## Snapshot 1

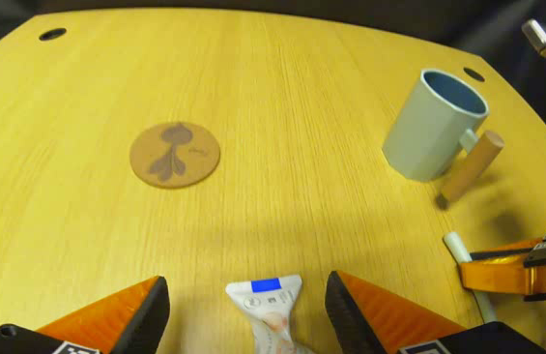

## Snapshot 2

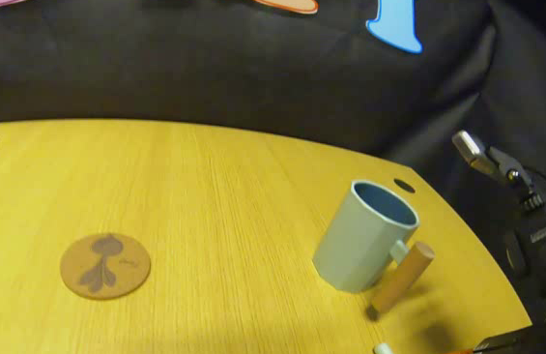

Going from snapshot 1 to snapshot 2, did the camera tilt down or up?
up
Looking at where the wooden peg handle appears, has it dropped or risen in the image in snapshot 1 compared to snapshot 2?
risen
